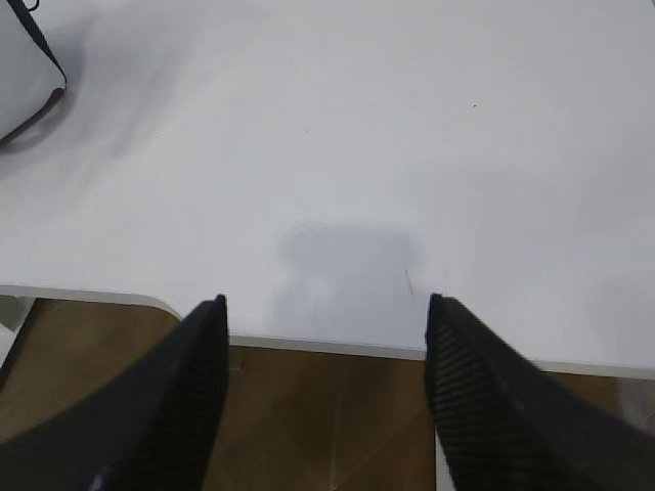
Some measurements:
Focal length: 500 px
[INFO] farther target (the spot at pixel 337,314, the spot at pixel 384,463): The spot at pixel 384,463.
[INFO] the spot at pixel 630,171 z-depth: 16.2 inches.
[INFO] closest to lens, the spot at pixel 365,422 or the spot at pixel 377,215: The spot at pixel 377,215.
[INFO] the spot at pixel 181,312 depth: 13.9 inches.
